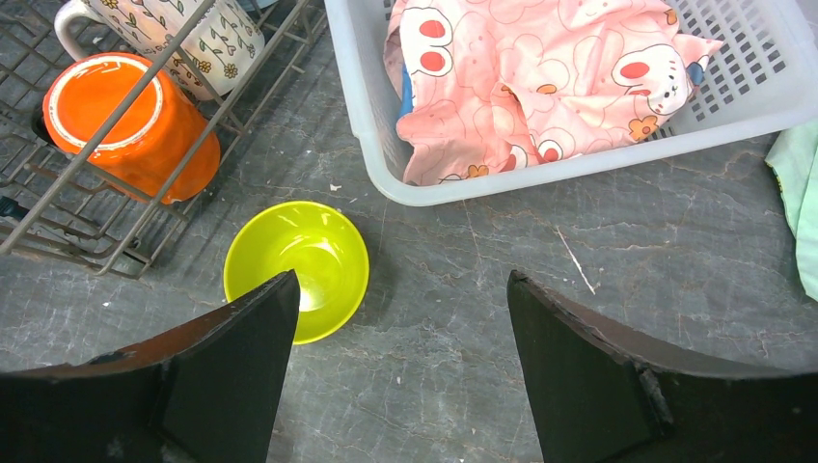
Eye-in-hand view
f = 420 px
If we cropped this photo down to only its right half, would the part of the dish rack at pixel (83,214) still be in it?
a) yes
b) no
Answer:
b
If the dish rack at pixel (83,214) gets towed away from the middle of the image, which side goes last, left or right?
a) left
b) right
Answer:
b
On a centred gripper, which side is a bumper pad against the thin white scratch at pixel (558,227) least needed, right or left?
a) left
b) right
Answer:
a
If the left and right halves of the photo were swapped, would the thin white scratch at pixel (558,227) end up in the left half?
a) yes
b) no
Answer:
a
